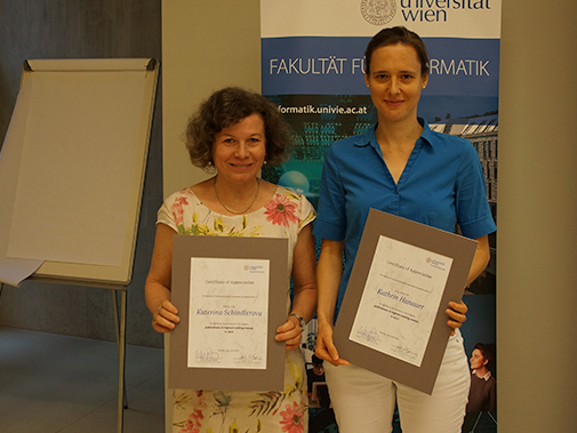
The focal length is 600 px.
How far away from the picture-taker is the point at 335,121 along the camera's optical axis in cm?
248

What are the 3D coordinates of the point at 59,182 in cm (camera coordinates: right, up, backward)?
(-121, 18, -315)

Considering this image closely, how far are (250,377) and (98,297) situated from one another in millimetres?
3796

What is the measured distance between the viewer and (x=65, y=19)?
194 inches

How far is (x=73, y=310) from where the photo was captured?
5212 mm

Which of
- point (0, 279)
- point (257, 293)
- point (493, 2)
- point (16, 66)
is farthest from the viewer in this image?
point (16, 66)

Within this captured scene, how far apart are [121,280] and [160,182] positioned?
205cm

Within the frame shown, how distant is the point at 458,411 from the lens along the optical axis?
175 cm

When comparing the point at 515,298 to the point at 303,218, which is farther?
the point at 515,298

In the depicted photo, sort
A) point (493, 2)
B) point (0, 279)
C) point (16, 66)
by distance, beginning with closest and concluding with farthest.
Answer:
point (493, 2)
point (0, 279)
point (16, 66)

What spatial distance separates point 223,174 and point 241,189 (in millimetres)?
73

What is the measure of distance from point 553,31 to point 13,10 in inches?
176

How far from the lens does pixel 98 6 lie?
15.7 feet

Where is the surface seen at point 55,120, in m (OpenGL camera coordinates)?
(-1.26, 0.52, -3.22)

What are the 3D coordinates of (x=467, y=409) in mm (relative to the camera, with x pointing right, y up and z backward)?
(742, -799, -2491)

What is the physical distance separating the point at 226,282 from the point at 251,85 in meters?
1.38

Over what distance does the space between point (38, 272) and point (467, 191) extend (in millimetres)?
2243

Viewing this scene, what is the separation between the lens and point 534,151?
2634 millimetres

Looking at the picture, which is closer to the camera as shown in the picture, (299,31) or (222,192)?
(222,192)

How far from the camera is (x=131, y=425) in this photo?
3.63m

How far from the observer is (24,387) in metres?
4.15

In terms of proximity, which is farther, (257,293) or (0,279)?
(0,279)

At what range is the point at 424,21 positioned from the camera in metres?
2.40
